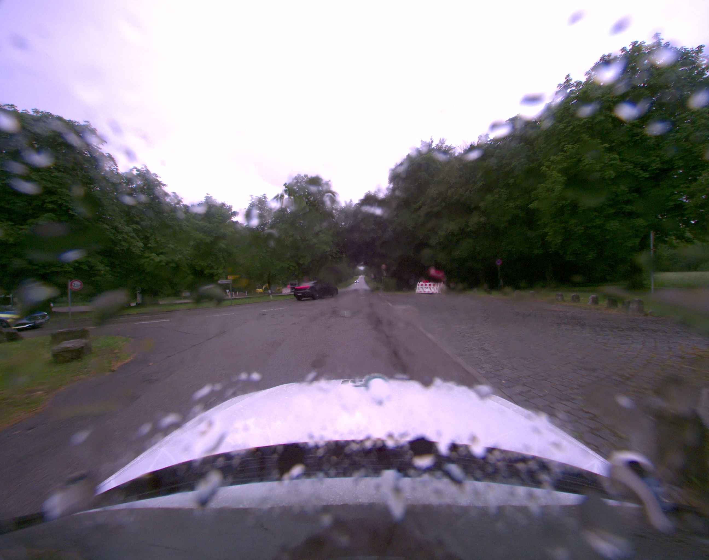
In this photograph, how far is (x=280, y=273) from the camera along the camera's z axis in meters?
38.0

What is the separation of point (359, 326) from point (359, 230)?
2631 centimetres

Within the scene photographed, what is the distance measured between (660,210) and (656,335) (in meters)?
18.3

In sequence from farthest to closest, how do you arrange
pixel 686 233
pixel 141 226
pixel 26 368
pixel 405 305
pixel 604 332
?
pixel 141 226 > pixel 686 233 > pixel 405 305 > pixel 604 332 > pixel 26 368

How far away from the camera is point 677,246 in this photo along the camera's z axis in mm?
23455

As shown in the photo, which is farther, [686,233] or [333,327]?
[686,233]

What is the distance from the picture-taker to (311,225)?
35502 mm

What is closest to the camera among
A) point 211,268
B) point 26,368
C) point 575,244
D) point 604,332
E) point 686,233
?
point 26,368

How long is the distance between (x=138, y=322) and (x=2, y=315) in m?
6.26

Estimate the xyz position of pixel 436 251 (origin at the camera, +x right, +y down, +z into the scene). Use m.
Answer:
(9.39, -3.18, 32.39)

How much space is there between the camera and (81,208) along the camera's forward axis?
20.0m

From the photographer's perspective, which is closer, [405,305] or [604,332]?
[604,332]

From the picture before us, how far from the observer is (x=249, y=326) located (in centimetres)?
996

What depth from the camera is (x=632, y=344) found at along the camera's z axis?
5.53 m

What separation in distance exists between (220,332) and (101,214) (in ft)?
79.5

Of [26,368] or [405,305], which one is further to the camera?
[405,305]

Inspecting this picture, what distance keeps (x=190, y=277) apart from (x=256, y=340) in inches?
1265

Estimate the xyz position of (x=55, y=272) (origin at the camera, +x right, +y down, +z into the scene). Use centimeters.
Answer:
(-2222, -44, 1941)

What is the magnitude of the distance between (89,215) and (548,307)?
3215 cm

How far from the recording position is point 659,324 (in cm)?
760

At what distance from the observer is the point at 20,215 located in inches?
736

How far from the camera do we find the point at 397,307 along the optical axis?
1380cm

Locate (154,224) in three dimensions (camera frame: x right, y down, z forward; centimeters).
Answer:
(-2110, -547, 2733)
